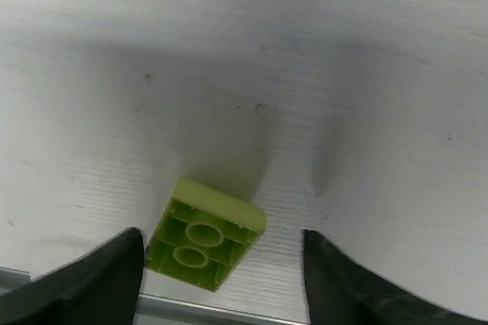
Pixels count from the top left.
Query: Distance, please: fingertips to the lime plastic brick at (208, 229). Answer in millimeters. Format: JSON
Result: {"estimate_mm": 9}
